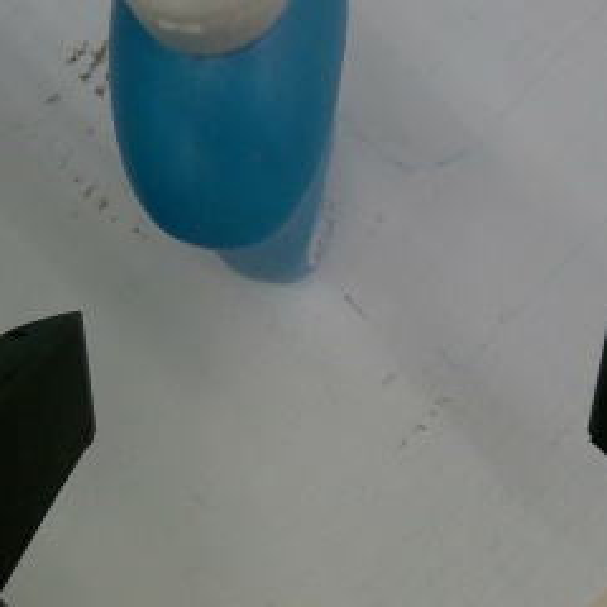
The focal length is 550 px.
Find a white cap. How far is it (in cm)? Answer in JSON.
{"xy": [203, 26], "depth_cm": 9.6}
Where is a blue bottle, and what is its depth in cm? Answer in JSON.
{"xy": [226, 74], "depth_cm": 10.7}
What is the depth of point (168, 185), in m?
0.122
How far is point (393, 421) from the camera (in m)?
0.272
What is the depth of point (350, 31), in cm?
27.8
